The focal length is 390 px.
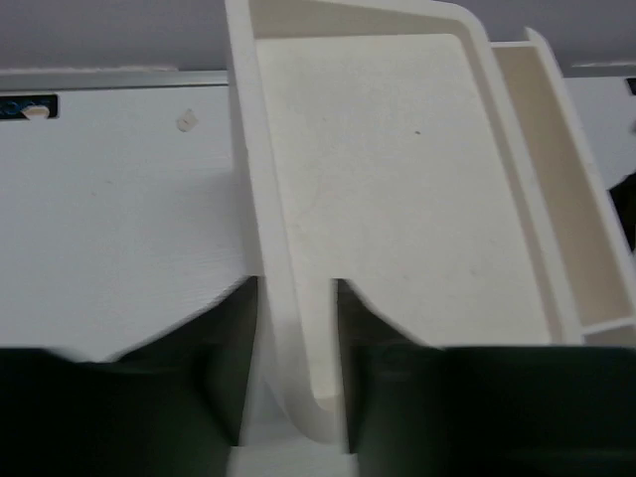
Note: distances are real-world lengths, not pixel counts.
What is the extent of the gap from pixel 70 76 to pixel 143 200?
0.197m

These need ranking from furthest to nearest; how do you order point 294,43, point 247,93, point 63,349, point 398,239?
point 63,349
point 294,43
point 398,239
point 247,93

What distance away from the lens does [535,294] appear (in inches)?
9.84

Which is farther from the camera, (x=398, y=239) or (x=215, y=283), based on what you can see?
(x=215, y=283)

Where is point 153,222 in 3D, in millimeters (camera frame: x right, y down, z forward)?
(-188, -24, 465)

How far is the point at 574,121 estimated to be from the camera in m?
0.317

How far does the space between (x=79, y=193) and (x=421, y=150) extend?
1.314 ft

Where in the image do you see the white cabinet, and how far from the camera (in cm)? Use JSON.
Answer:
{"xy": [397, 199], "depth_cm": 25.3}

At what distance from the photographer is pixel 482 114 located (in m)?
0.280

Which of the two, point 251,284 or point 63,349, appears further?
point 63,349

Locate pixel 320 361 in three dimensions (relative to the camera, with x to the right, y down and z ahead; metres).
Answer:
(0.006, 0.067, 0.219)

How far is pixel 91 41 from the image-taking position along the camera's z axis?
18.15 inches

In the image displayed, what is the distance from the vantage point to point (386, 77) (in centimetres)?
27.5

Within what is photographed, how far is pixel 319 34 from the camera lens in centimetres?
27.0

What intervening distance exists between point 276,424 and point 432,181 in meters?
0.320

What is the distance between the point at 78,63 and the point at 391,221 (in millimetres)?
474

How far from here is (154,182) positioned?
18.79 inches

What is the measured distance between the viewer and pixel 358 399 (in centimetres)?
8.3
